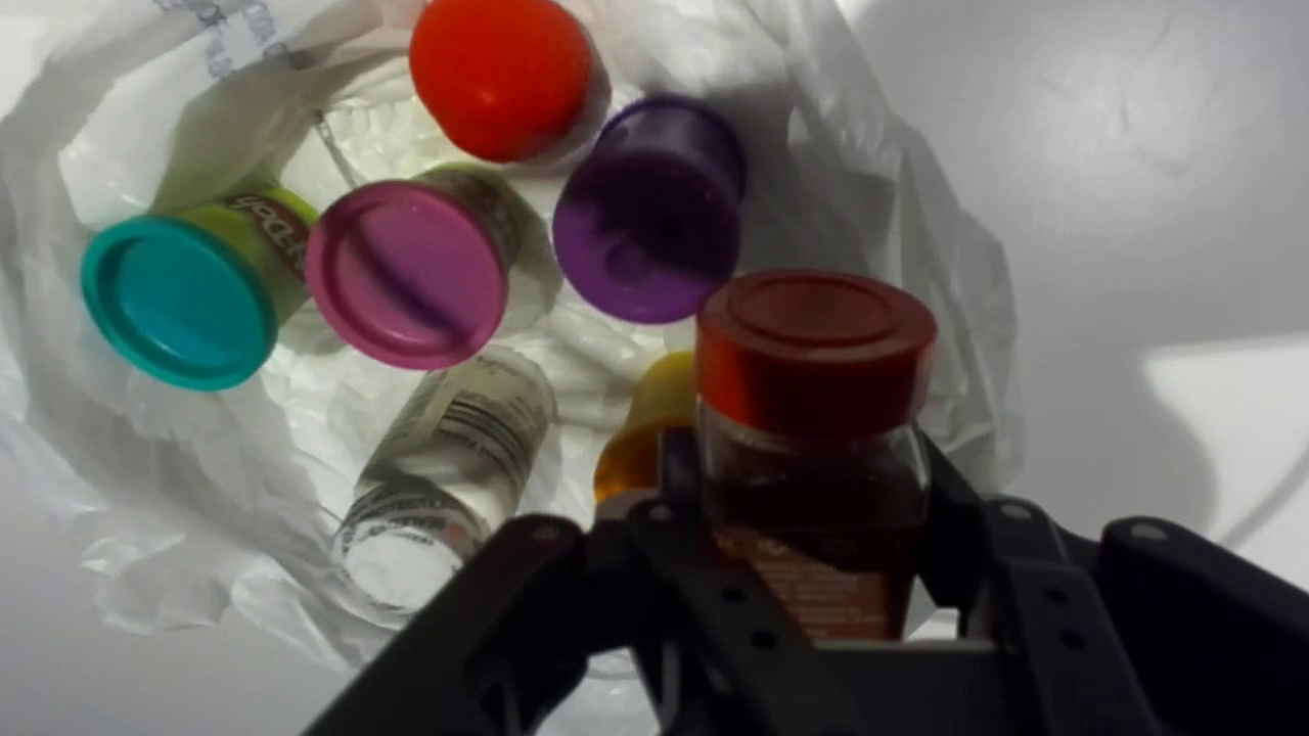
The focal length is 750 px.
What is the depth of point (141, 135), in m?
0.185
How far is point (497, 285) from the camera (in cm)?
19.4
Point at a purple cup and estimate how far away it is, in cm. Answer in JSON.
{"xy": [649, 229], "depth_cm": 17.5}
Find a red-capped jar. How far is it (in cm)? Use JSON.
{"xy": [813, 378], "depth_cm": 12.4}
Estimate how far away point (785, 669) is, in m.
0.082
